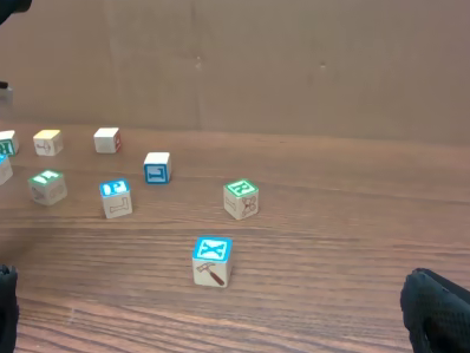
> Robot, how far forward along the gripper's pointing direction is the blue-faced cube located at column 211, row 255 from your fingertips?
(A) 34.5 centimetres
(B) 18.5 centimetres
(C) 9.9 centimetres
B
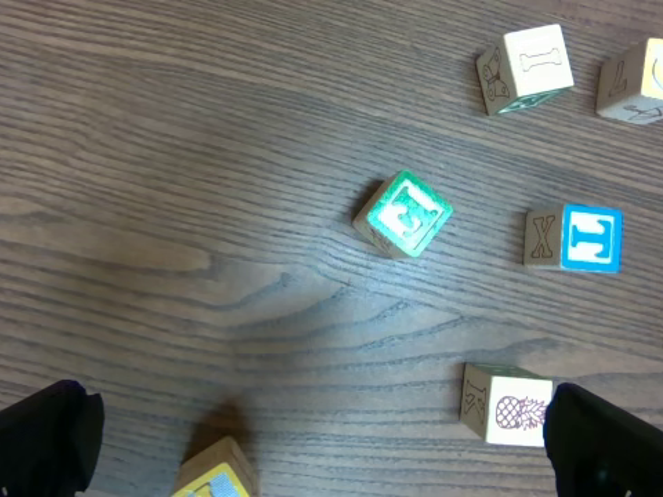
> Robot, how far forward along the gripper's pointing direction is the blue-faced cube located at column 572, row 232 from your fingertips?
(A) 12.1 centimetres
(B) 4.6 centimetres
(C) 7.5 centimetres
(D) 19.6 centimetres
A
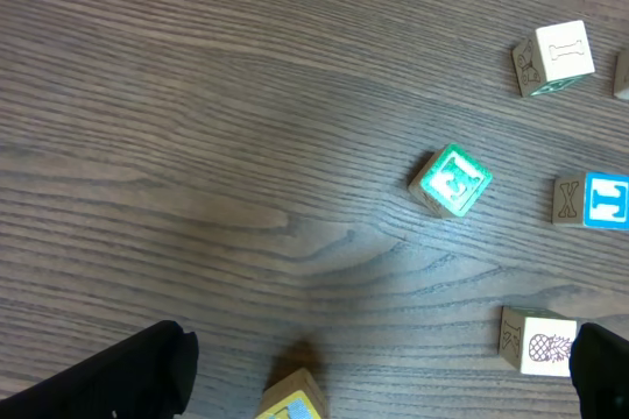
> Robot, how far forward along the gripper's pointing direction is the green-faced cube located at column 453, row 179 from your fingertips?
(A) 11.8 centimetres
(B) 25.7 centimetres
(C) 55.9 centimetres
A
